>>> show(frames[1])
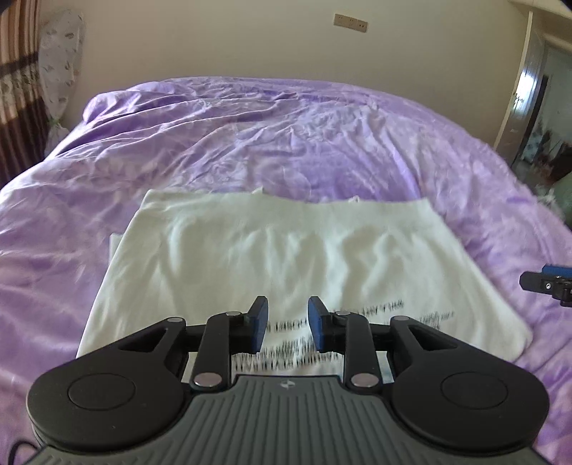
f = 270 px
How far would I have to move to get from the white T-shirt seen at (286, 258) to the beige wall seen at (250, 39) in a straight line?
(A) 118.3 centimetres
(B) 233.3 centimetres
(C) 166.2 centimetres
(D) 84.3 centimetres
C
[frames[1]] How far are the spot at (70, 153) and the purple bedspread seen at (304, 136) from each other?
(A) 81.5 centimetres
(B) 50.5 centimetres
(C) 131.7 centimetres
B
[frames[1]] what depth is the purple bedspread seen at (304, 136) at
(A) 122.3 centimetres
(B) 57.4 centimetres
B
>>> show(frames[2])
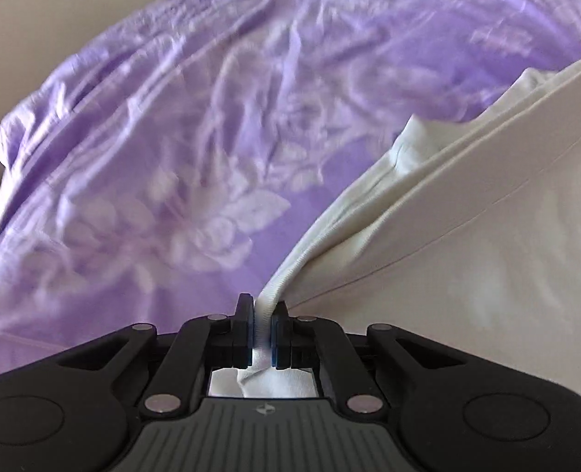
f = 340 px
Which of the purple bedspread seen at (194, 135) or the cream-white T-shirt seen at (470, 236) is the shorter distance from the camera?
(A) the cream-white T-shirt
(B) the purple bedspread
A
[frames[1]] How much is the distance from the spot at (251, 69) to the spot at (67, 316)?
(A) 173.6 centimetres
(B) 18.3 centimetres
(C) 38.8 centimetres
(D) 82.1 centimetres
A
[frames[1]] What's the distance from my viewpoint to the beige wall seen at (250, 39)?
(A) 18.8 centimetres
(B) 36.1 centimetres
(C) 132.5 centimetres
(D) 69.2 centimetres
C
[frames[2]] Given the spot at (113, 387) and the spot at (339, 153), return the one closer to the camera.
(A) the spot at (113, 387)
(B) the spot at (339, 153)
A
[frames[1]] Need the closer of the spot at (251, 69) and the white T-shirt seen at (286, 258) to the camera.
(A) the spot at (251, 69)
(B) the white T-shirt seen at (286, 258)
B
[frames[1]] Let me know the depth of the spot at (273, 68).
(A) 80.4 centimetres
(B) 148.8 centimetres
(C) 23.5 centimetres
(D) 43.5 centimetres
B
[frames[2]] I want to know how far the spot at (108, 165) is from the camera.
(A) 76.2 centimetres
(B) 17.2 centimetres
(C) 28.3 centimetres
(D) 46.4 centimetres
C
